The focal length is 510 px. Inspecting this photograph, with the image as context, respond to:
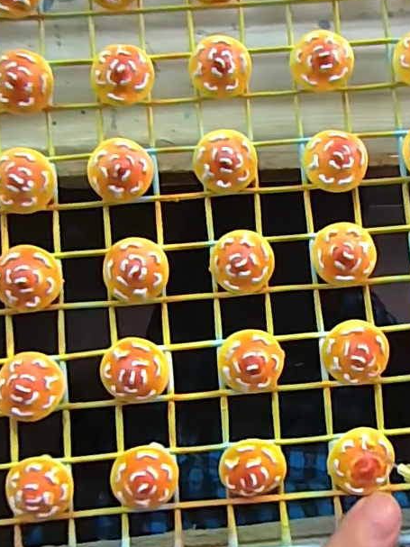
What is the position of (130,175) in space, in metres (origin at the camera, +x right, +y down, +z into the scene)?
(-0.023, -0.031, 0.160)

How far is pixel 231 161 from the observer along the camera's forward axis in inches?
6.19

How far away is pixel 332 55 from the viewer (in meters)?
0.16

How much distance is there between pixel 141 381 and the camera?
0.16 meters

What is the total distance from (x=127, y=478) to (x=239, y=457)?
1.32 inches

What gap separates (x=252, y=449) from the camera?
0.15 meters

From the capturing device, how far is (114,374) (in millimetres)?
158

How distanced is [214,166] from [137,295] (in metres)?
0.05

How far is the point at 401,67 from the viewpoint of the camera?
0.16 metres

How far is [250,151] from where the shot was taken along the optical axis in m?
0.16

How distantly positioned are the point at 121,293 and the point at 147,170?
0.129ft

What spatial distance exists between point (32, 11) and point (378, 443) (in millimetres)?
174

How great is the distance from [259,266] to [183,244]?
26 mm

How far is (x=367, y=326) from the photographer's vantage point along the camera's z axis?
155 mm

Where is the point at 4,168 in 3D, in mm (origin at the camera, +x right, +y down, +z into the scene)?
(-61, -32, 159)

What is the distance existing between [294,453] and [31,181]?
4.80 inches

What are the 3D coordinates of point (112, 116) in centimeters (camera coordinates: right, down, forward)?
(-3.5, -5.9, 19.2)

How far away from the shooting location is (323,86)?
16.2 cm
